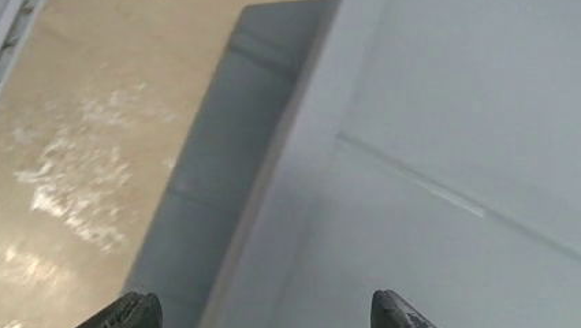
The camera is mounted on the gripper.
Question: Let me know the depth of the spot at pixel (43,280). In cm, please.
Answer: Close to 41.4 cm.

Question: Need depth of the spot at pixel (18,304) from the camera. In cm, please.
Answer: It's 40.7 cm away.

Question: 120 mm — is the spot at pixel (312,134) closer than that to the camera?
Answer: no

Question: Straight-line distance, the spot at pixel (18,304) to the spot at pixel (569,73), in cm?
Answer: My estimate is 37.4 cm.

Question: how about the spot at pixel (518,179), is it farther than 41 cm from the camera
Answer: no

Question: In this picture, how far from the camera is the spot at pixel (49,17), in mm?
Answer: Somewhere near 447 mm.

